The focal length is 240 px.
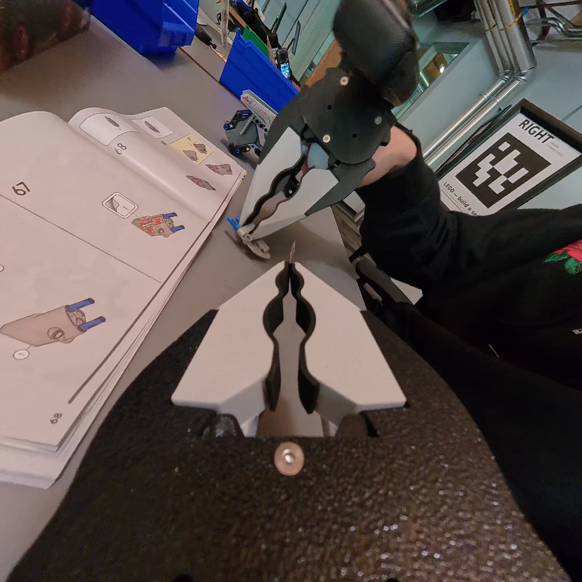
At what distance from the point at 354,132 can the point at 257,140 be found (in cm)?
23.9

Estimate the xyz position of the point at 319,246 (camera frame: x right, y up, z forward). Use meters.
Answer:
(0.047, 0.072, 0.397)

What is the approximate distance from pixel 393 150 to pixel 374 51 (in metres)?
0.136

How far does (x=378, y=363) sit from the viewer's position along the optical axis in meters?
0.076

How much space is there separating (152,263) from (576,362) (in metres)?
0.435

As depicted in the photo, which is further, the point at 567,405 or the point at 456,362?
the point at 456,362

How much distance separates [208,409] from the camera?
0.063 metres

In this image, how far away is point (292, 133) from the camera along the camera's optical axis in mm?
211

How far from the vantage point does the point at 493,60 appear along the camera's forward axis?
3.049 metres

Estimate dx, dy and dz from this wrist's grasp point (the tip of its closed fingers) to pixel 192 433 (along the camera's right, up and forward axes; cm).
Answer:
(-2.3, -4.8, -9.5)

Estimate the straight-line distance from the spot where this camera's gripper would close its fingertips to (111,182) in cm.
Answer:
14.2

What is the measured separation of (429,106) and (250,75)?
3.994 meters

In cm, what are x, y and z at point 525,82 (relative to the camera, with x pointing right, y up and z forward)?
(269.9, 239.9, 280.7)

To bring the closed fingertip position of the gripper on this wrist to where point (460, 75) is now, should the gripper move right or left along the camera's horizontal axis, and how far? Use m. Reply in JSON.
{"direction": "right", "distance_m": 2.193}

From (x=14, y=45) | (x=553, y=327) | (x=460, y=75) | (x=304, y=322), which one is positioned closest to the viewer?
(x=304, y=322)

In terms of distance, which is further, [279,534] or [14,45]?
[14,45]

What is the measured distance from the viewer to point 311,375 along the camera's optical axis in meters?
0.072

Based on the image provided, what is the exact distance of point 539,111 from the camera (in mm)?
639

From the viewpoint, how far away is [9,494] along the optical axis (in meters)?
0.082

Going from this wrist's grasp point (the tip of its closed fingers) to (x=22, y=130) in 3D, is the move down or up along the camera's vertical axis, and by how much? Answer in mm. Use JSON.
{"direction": "up", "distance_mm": 83}

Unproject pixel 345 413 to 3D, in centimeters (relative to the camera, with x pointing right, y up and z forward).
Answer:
(1.5, -3.3, 6.6)

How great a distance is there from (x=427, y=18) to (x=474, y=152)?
5352 millimetres

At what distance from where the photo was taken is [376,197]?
12.49 inches

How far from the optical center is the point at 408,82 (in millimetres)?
159

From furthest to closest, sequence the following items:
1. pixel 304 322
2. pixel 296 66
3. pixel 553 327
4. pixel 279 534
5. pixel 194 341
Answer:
pixel 296 66, pixel 553 327, pixel 304 322, pixel 194 341, pixel 279 534

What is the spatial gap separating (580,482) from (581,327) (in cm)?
19.4

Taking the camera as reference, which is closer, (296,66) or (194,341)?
(194,341)
